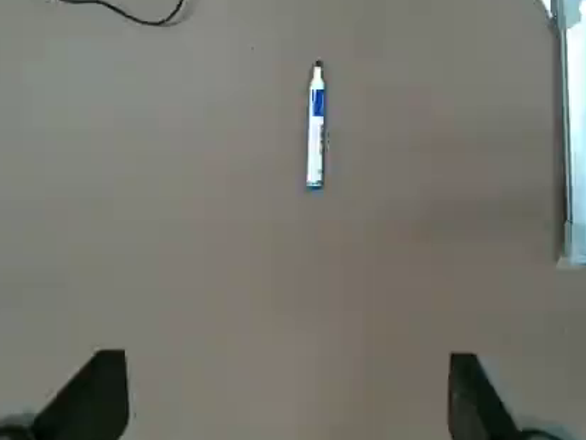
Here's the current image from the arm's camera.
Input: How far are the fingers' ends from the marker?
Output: approx. 17.5 inches
